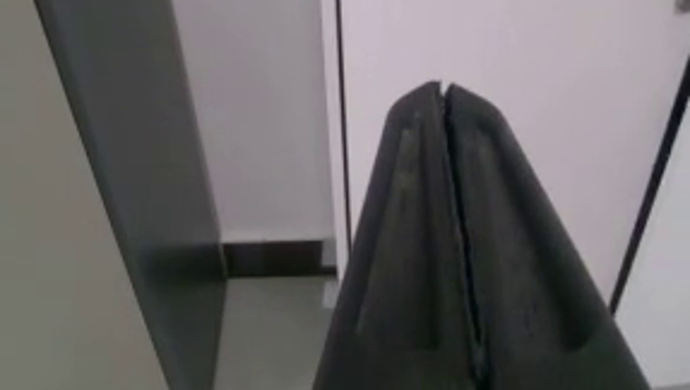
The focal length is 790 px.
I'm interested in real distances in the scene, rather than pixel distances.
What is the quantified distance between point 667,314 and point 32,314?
22.90 inches

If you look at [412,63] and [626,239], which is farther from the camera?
[626,239]

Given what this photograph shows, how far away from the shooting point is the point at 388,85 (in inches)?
21.34

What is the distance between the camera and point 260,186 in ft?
3.26

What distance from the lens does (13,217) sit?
63.0 cm

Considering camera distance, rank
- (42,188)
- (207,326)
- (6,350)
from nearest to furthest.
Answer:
(42,188), (6,350), (207,326)

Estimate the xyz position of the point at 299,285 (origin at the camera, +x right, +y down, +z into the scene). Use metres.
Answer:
(-0.062, 0.119, 1.075)

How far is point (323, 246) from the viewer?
1.06 metres

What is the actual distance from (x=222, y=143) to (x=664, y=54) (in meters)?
0.55

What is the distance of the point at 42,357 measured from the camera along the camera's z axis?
77.3 centimetres

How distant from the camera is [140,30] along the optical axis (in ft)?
2.24

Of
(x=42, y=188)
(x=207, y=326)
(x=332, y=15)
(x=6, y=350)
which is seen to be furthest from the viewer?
(x=207, y=326)

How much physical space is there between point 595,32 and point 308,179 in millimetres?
520

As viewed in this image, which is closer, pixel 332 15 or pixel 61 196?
pixel 332 15

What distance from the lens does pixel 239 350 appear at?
1023 mm

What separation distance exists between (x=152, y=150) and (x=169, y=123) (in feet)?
0.22

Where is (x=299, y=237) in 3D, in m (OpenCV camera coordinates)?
(-0.061, 0.054, 1.059)

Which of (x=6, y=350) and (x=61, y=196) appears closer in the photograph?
(x=61, y=196)

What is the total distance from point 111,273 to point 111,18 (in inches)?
8.41

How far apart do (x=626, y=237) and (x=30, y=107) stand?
47.8 cm

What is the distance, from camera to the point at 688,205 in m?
0.64

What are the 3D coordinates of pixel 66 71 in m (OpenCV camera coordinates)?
(-0.185, -0.082, 0.527)

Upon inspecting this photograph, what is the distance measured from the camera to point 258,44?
2.764 ft
